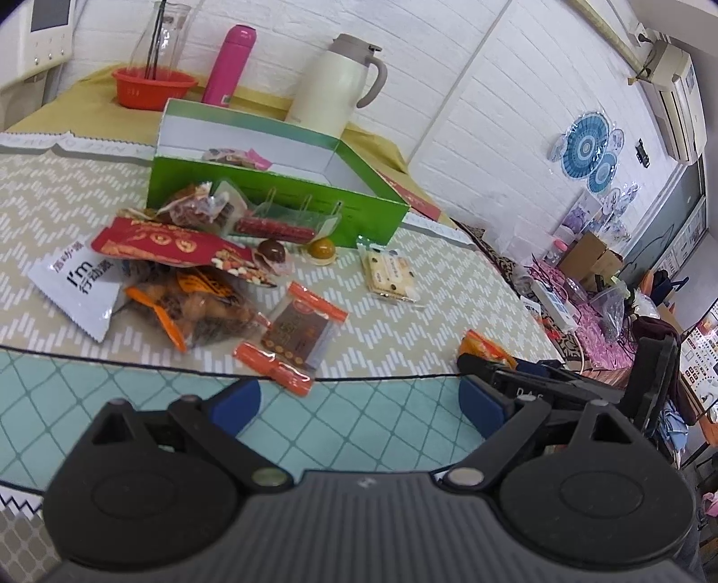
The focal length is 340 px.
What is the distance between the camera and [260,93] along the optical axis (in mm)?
609

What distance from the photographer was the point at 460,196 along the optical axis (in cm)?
101.7

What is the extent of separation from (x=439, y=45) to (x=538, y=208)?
77.7 centimetres

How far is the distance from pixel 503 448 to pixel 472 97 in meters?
0.952

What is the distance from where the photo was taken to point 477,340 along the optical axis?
0.303 metres

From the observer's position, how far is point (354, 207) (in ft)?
1.091

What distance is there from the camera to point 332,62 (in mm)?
539

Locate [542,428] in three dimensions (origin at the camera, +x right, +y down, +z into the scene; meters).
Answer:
(0.047, 0.036, 0.078)

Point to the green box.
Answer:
(278, 197)

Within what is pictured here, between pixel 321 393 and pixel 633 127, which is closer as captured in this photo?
pixel 321 393

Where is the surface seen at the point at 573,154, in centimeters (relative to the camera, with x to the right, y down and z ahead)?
(78.3, -55.5, 102.6)

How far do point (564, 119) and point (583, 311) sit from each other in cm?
71.8

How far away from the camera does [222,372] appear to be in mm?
187

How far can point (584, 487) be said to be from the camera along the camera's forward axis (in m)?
0.048

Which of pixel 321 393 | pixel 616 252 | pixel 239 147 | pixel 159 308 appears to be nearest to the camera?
pixel 159 308

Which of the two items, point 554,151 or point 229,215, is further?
point 554,151

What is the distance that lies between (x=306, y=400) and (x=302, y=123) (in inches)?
23.15

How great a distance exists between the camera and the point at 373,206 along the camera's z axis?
34.4 centimetres
